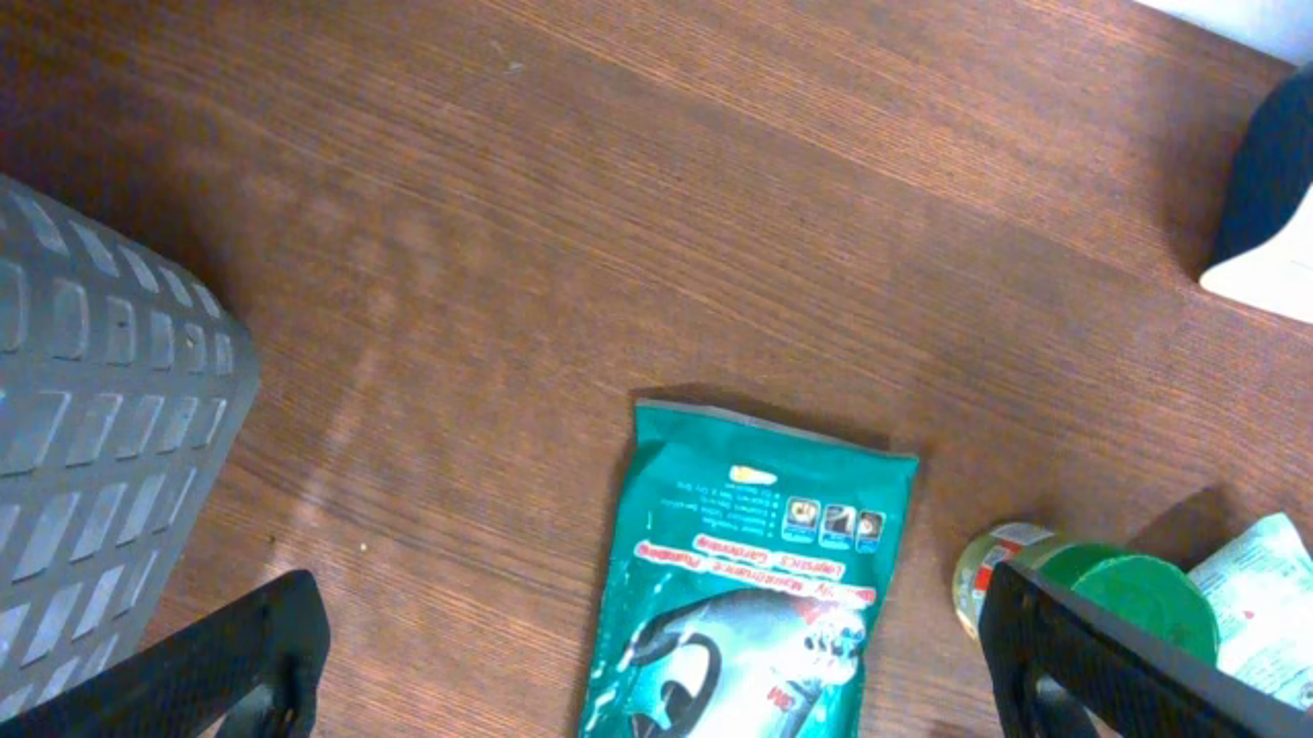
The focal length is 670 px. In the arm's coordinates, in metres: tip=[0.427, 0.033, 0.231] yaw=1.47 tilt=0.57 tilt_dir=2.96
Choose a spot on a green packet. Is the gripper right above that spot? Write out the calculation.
Green packet: pixel (764, 505)
Where the gripper would land: (632, 491)
Error right in the image ~ 0.061 m
Error up in the image ~ -0.006 m
Image right, in the arm's axes = (cos(yaw), sin(yaw)) = (cos(1.47), sin(1.47)) = (0.101, 0.995)
Image up, in the arm's axes = (-sin(yaw), cos(yaw)) = (-0.995, 0.101)
Move = error right * image right + error up * image up = 0.061 * (0.101, 0.995) + (-0.006) * (-0.995, 0.101) = (0.012, 0.060) m
Goal = tip + move = (0.427, 0.033) + (0.012, 0.060) = (0.439, 0.093) m
Length of the move = sqrt(0.012**2 + 0.060**2) = 0.061 m
Lined up (within 0.02 m)? 0.061 >= 0.02, so no
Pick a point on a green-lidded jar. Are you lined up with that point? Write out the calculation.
Green-lidded jar: pixel (1123, 581)
Where the gripper would land: (632, 491)
Error right in the image ~ 0.190 m
Error up in the image ~ -0.029 m
Image right, in the arm's axes = (cos(yaw), sin(yaw)) = (cos(1.47), sin(1.47)) = (0.101, 0.995)
Image up, in the arm's axes = (-sin(yaw), cos(yaw)) = (-0.995, 0.101)
Move = error right * image right + error up * image up = 0.190 * (0.101, 0.995) + (-0.029) * (-0.995, 0.101) = (0.048, 0.186) m
Goal = tip + move = (0.427, 0.033) + (0.048, 0.186) = (0.475, 0.219) m
Length of the move = sqrt(0.048**2 + 0.186**2) = 0.192 m
Lined up (within 0.02 m)? 0.192 >= 0.02, so no
